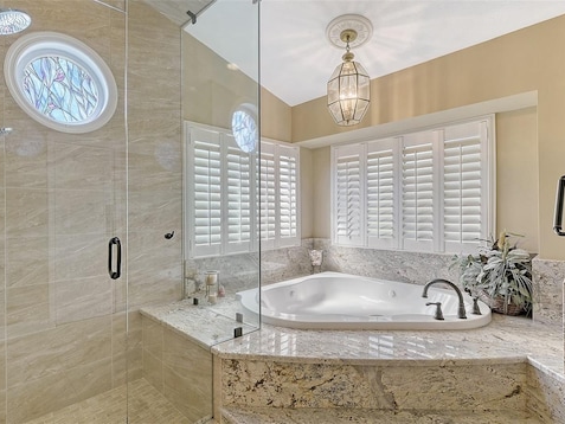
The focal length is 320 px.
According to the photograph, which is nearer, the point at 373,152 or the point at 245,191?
the point at 245,191

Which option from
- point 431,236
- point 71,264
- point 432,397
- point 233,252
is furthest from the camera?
point 431,236

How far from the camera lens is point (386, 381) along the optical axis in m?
1.67

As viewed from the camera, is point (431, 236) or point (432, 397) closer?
point (432, 397)

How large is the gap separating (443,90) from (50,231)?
3074 millimetres

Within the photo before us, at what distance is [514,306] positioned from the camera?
236 centimetres

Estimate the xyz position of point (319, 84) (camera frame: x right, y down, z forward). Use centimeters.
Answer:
(35, -126, 319)

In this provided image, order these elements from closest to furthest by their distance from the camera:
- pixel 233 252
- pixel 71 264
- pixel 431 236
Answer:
pixel 71 264 < pixel 233 252 < pixel 431 236

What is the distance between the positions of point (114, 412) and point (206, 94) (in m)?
2.40

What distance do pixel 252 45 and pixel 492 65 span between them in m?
1.74

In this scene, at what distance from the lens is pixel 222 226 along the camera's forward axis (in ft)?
8.32

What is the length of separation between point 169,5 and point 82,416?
3018 millimetres

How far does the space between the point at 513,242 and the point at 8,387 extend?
3654mm

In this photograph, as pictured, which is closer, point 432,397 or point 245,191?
point 432,397

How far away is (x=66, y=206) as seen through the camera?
2043 mm

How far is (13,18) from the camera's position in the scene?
154 cm

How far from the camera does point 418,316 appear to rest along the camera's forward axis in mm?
2187

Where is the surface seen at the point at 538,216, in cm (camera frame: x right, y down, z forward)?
(178, 3, 240)

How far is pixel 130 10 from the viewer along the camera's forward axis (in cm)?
232

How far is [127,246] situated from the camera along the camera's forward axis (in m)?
2.32

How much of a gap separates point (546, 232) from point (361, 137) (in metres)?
1.73

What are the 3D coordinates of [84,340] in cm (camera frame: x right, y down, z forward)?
(-139, 90, 211)

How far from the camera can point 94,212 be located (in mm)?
2164
